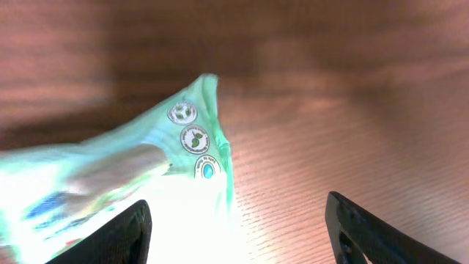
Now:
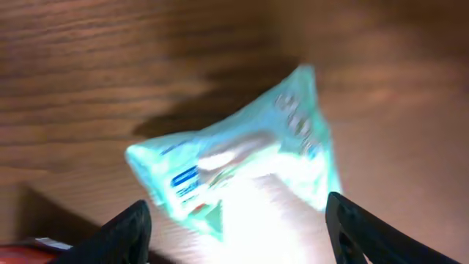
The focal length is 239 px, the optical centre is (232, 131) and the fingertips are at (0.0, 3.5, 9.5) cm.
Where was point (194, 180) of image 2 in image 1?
[59, 211]
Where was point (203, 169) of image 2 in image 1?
[72, 195]
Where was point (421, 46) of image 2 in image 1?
[315, 56]
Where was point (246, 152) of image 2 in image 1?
[128, 173]
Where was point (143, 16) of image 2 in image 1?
out of view
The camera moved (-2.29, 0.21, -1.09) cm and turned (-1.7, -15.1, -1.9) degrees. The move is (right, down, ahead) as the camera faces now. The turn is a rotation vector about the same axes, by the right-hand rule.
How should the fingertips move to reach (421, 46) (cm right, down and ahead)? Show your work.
Same point in image 1: (315, 56)
Lens distortion: small, but there's too little parallax to triangulate reliably
Depth ≈ 15.8 cm
Right of the camera ≈ 12.7 cm
Down from the camera ≈ -5.7 cm
From the fingertips = (right, down, depth) − fingertips = (12.7, -5.7, 15.8) − (0.0, 3.5, 9.5) = (12.7, -9.2, 6.3) cm
Between the fingers? no
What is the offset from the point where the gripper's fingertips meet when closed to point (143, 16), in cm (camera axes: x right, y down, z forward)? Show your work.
Same point in image 1: out of view, so can't triangulate
Depth ≈ 15.3 cm
Right of the camera = (x − centre x) × depth / focal length = (143 − 232) × 15.3 / 239 = -5.7 cm
Down from the camera = (y − centre y) × depth / focal length = (16 − 131) × 15.3 / 239 = -7.4 cm
From the fingertips = (right, down, depth) − fingertips = (-5.7, -7.4, 15.3) − (0.0, 3.5, 9.5) = (-5.7, -10.9, 5.8) cm
Between the fingers? no
